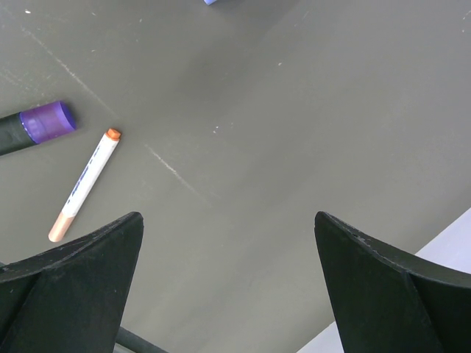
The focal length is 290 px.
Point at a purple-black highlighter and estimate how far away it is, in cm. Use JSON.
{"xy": [33, 126], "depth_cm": 22.4}
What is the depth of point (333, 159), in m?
0.33
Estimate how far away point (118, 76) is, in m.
0.24
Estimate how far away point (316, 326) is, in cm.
43.0
